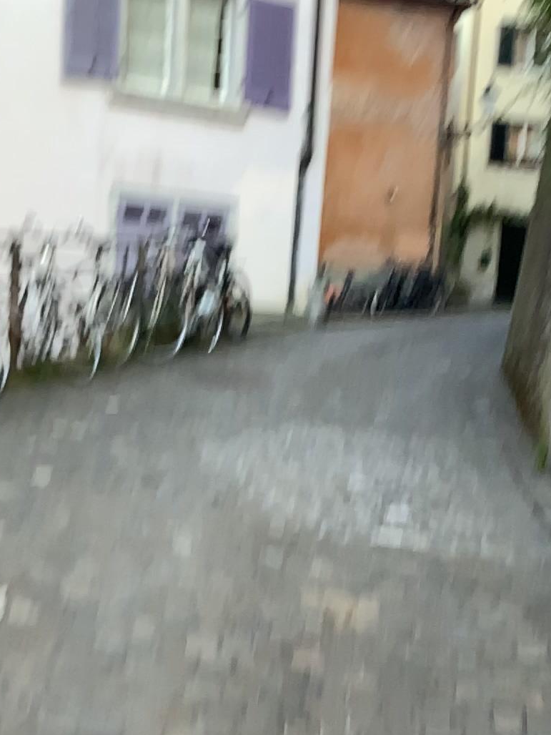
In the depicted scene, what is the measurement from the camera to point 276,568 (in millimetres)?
4066

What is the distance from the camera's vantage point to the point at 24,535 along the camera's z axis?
413 centimetres

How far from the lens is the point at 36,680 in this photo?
2.94 meters

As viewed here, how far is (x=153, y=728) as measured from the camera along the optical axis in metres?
2.76

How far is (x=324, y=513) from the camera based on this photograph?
4.78 metres

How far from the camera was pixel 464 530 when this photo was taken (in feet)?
15.6

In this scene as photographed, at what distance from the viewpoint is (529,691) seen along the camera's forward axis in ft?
10.5
